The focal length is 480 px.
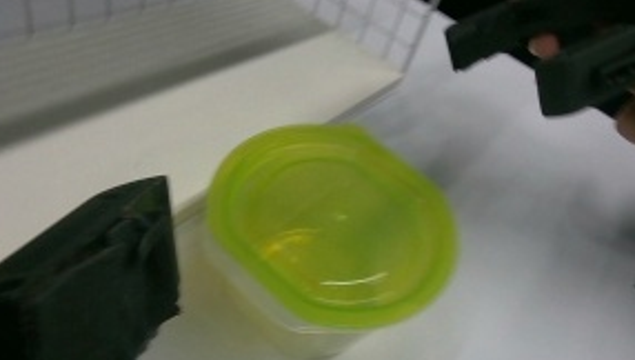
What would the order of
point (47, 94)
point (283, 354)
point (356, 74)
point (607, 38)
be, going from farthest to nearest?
point (356, 74) → point (47, 94) → point (283, 354) → point (607, 38)

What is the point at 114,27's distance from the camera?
0.33m

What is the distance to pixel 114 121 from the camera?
0.27m

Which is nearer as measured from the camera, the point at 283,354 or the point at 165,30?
the point at 283,354

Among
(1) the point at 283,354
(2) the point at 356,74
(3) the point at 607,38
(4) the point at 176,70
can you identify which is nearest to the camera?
(3) the point at 607,38

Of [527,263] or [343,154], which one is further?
[527,263]

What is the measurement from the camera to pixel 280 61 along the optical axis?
0.35 meters

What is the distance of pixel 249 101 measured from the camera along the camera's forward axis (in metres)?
0.31

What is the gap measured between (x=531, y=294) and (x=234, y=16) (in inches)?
11.51

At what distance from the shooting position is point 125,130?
0.883ft

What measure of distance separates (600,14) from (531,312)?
0.17m

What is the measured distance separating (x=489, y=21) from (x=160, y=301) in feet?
0.73

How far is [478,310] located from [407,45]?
27.7 cm

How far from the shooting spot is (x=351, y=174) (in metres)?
0.23

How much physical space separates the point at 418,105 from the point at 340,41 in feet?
0.28

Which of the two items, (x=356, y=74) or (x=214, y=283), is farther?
(x=356, y=74)

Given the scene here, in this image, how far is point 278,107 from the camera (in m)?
0.32

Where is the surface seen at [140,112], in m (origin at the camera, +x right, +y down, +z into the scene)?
(-0.098, -0.038, 0.281)

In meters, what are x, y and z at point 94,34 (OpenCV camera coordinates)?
(-0.140, -0.092, 0.319)

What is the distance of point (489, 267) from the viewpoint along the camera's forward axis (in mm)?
285

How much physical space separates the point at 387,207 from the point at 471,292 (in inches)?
3.34

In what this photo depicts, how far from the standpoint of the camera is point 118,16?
0.34m

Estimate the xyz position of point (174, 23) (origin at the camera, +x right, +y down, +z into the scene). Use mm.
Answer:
(-100, -111, 352)
